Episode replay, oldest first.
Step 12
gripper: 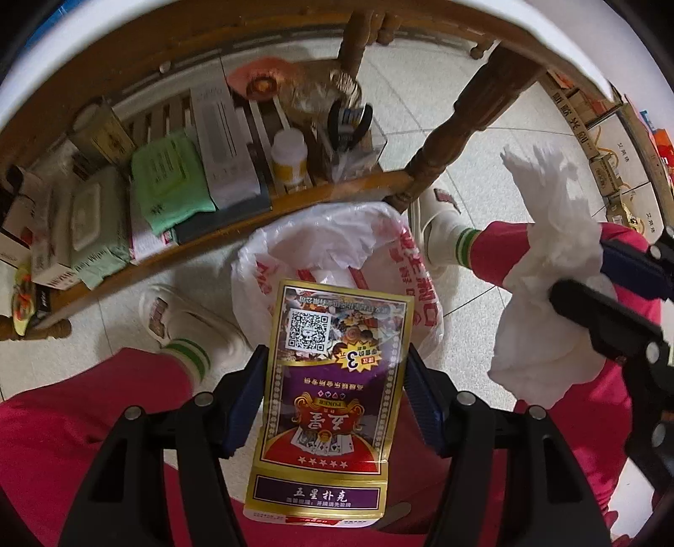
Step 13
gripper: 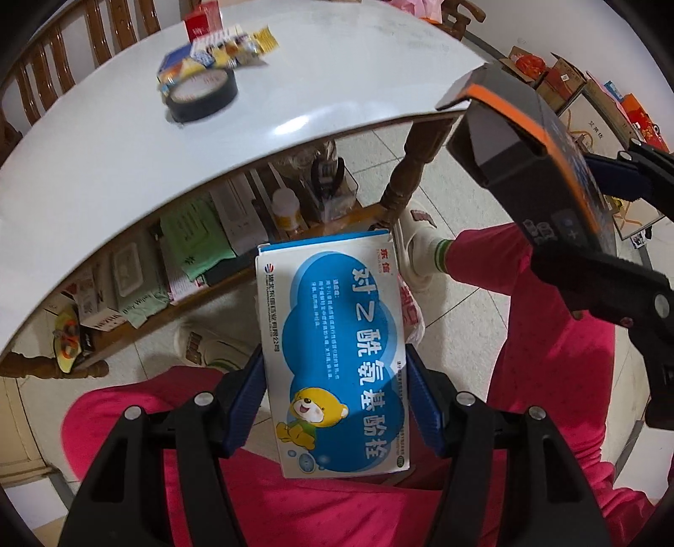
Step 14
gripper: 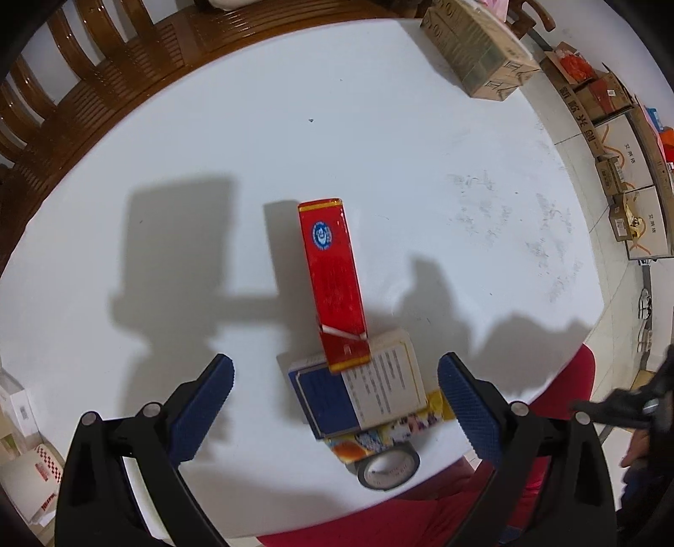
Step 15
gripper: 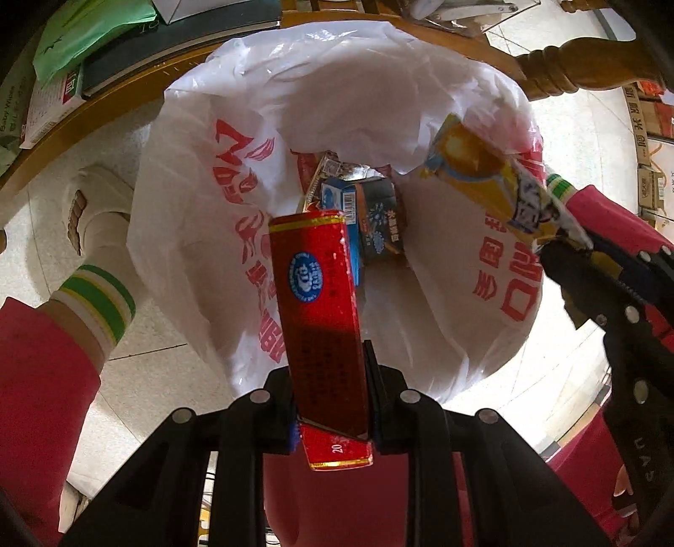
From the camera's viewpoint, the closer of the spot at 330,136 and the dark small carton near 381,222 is the spot at 330,136.
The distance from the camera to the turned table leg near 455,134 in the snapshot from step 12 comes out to 277 mm.
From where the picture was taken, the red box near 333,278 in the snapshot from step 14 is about 126 mm away.
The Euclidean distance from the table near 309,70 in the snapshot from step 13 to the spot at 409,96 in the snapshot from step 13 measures 83 mm.
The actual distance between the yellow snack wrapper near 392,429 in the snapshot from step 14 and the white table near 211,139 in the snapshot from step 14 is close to 262 mm.
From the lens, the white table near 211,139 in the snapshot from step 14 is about 170 mm away.
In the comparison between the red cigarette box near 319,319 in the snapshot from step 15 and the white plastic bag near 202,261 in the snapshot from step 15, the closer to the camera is the red cigarette box.
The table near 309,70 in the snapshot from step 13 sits 156 mm from the camera.
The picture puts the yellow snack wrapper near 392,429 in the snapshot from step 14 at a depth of 158 mm.
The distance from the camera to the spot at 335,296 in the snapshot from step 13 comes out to 102 mm.
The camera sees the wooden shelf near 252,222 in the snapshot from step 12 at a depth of 349 mm.
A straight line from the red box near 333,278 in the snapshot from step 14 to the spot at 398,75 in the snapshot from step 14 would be 213 mm long.
